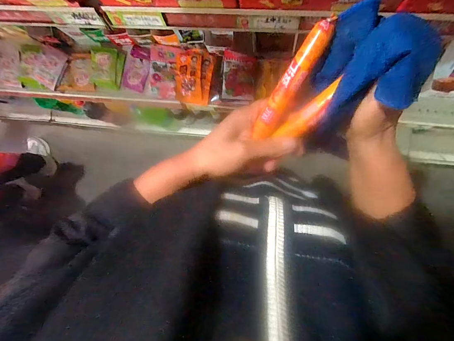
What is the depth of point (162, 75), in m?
0.725
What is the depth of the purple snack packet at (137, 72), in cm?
75.9
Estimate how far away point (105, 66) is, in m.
0.754
